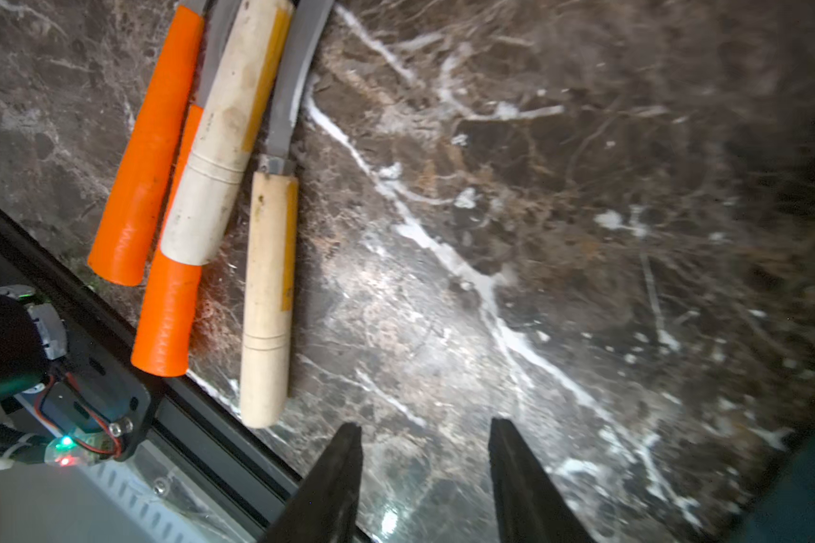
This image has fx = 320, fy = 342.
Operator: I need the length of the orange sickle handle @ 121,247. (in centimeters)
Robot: 14.4 cm
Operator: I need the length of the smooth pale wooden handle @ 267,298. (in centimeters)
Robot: 12.5 cm
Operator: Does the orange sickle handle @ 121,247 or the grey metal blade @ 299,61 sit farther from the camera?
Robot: the orange sickle handle
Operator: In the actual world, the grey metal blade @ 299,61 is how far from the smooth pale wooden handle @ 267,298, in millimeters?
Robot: 110 mm
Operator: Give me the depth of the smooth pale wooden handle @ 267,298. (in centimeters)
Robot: 16.1 cm
